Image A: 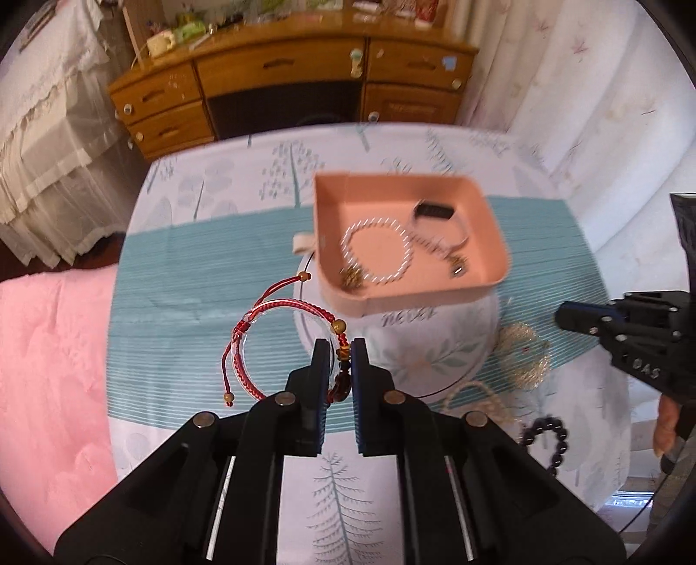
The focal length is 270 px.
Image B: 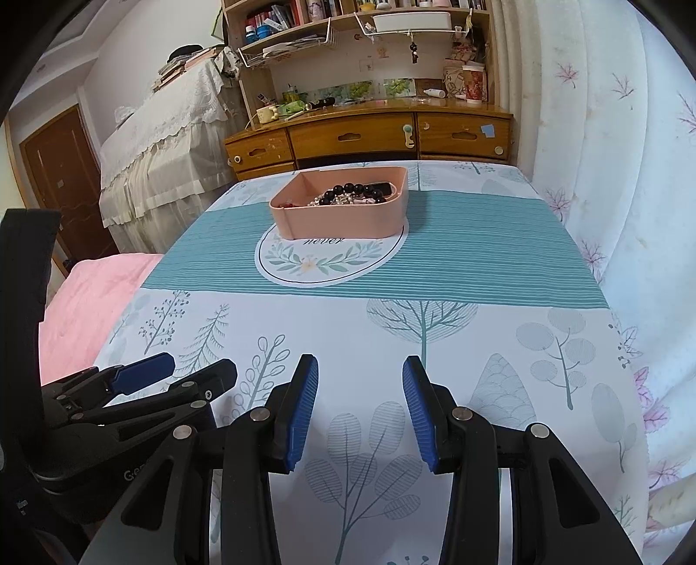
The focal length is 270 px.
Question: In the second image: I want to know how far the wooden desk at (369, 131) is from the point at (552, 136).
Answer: About 24.4 in

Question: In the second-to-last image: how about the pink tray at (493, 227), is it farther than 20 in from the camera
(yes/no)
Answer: No

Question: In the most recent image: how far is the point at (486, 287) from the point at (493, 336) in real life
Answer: About 2.2 in

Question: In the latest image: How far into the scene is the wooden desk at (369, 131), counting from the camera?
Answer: About 32.3 in

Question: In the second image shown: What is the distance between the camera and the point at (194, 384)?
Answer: About 4.3 in

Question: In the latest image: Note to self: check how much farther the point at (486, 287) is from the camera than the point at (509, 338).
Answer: About 1.6 in

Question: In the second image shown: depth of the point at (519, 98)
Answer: About 23.2 in

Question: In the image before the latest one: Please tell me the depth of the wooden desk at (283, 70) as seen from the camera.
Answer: About 23.1 in

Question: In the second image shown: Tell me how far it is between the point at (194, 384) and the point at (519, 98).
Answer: About 41.9 in

